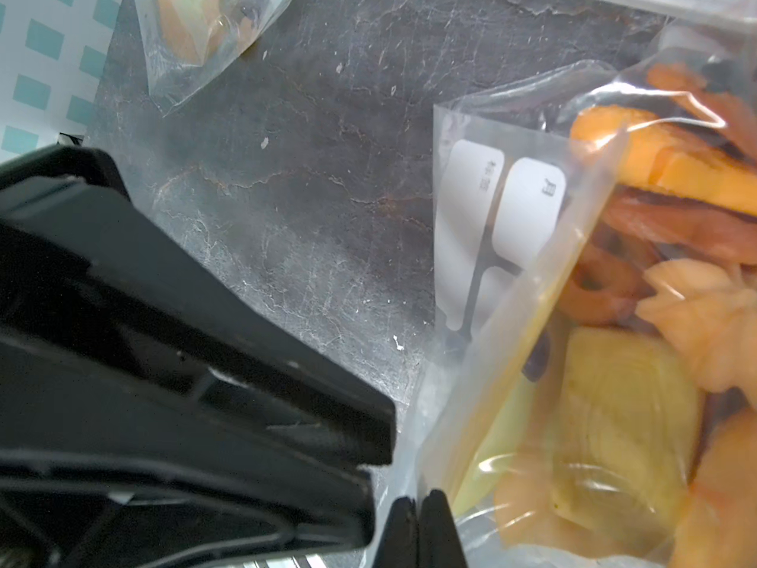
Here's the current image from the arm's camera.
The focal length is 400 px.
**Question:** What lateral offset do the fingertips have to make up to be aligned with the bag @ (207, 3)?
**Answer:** Close to 153 mm left.

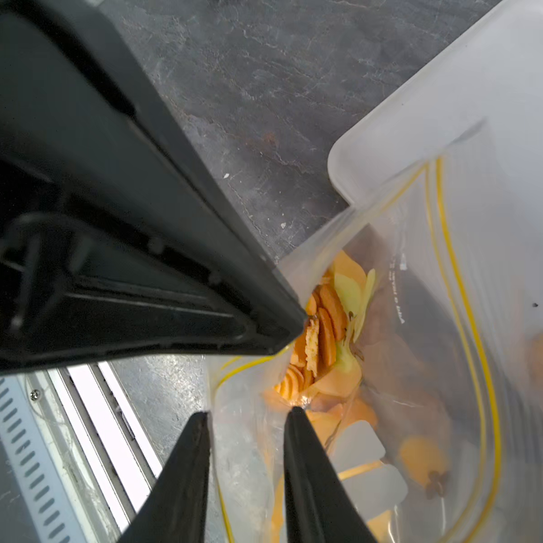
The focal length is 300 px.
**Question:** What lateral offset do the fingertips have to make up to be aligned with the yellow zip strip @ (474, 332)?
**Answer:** Close to 187 mm right.

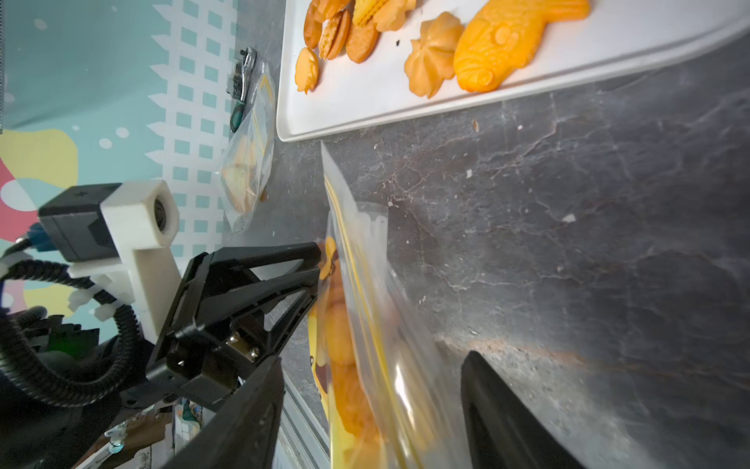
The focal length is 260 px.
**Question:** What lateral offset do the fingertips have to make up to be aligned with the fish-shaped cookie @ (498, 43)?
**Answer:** Close to 61 mm right.

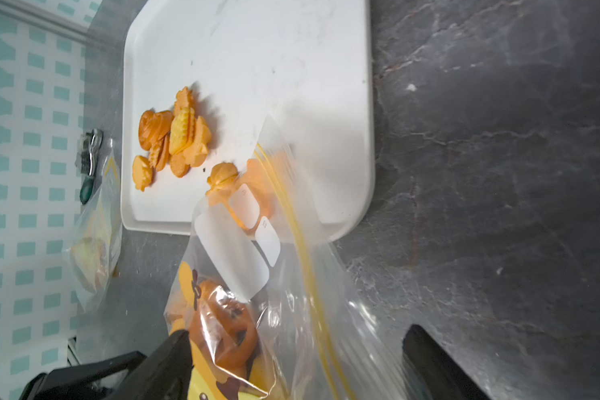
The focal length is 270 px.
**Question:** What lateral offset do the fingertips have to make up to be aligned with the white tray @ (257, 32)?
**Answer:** Close to 30 mm left.

